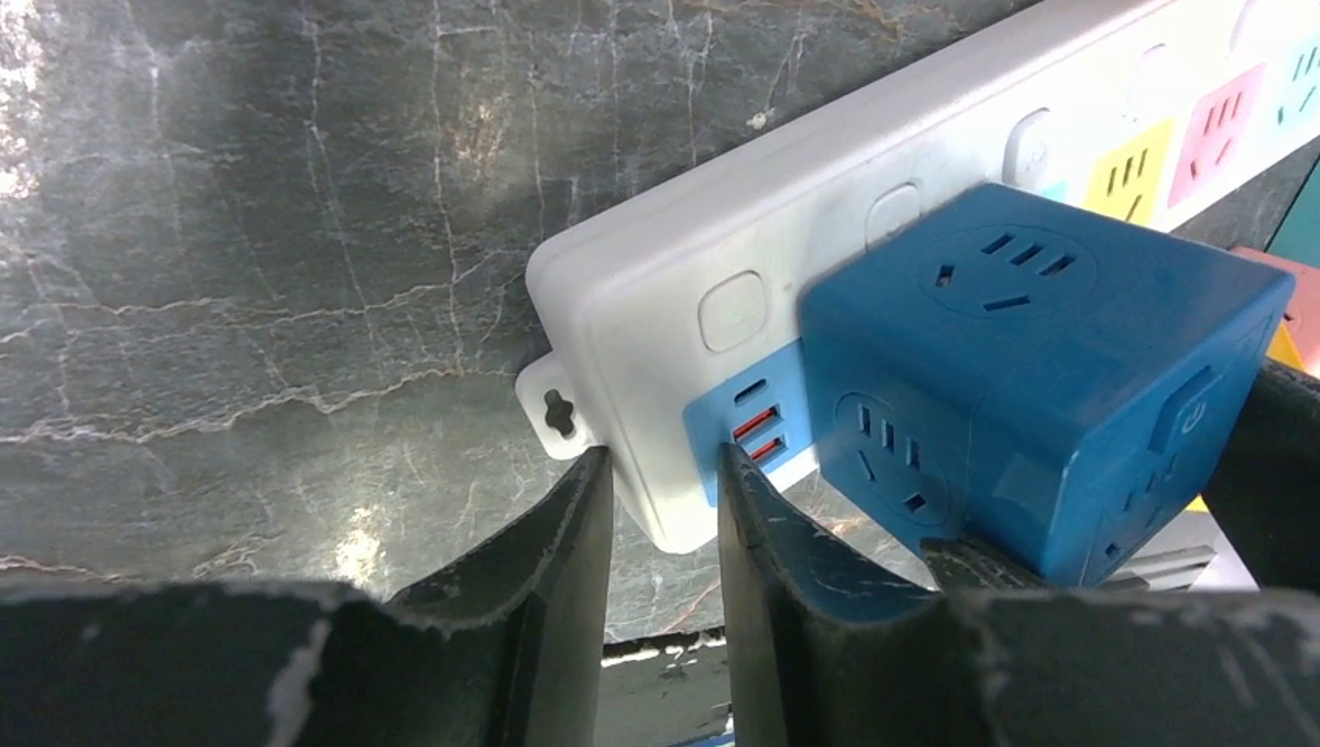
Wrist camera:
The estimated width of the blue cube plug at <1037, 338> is 8.4 cm.
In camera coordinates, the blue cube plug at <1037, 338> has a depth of 11.1 cm.
